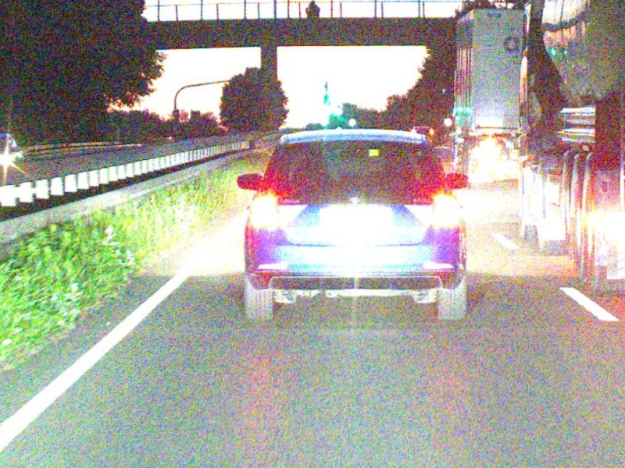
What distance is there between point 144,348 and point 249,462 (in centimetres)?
598

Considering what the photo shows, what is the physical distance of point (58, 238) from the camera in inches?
837

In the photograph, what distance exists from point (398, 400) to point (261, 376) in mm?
1494

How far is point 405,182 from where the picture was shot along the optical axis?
739 inches

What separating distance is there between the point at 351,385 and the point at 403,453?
122 inches

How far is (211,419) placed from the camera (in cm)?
1361

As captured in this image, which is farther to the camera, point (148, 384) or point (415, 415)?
point (148, 384)

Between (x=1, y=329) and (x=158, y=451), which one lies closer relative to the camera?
(x=158, y=451)

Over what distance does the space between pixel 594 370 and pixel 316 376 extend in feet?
5.79

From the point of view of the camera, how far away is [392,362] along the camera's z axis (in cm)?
1677

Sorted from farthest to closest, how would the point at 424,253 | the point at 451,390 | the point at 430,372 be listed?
the point at 424,253
the point at 430,372
the point at 451,390

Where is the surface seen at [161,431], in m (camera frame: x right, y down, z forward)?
(-0.73, 0.95, 13.04)

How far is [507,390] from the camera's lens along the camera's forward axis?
1512 cm

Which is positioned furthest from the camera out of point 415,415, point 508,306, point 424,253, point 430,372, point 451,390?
point 508,306

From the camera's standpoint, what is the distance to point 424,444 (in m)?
12.7

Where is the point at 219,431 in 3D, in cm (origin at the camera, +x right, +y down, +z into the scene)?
(-46, 96, 1316)

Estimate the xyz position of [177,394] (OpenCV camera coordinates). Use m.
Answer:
(-0.75, 0.89, 14.99)

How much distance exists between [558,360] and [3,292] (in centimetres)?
354

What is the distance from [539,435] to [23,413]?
273 centimetres

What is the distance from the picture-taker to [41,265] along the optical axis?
67.1 ft

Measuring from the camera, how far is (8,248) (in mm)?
20436

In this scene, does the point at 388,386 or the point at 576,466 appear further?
the point at 388,386

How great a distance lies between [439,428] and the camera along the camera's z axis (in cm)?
1325
